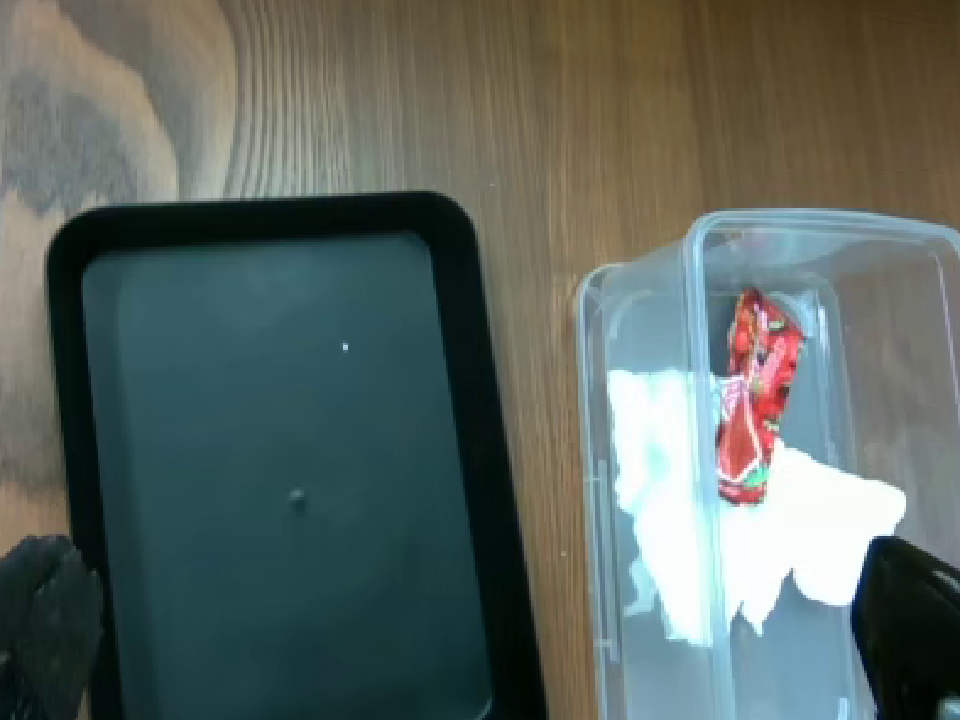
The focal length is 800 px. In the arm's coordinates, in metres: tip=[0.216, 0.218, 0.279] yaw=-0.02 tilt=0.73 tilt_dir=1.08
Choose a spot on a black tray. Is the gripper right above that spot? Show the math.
Black tray: at (292, 481)
Going straight down, the gripper lands at: (228, 477)
Offset right in the image ~ 0.029 m
Offset up in the image ~ -0.001 m
Image right, in the arm's axes = (cos(yaw), sin(yaw)) = (cos(-0.02), sin(-0.02)) = (1.000, -0.020)
Image up, in the arm's axes = (-sin(yaw), cos(yaw)) = (0.020, 1.000)
Move = offset right * image right + offset up * image up = 0.029 * (1.000, -0.020) + (-0.001) * (0.020, 1.000) = (0.029, -0.002) m
New position = tip + move = (0.216, 0.218) + (0.029, -0.002) = (0.245, 0.216) m
Distance to move = sqrt(0.029**2 + (-0.002)**2) = 0.029 m
Lined up (within 0.02 m)? 0.029 >= 0.02, so no
